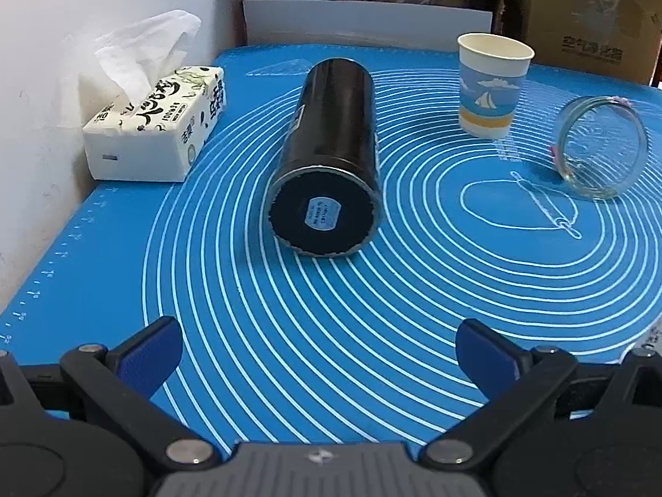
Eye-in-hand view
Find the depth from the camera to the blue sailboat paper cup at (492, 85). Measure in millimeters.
approx. 353 mm
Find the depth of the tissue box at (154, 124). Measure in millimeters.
approx. 315 mm
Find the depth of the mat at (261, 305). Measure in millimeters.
approx. 249 mm
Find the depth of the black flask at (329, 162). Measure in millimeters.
approx. 242 mm
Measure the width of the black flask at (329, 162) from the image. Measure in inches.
approx. 2.4 in
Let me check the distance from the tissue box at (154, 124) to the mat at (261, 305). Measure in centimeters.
approx. 16.6 cm
